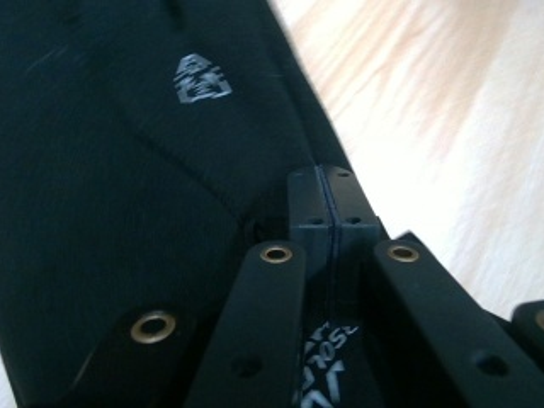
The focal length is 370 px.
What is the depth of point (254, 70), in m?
0.115
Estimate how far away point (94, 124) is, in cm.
9.9
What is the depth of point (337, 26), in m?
0.145
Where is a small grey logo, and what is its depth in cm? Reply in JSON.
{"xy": [203, 79], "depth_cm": 11.0}
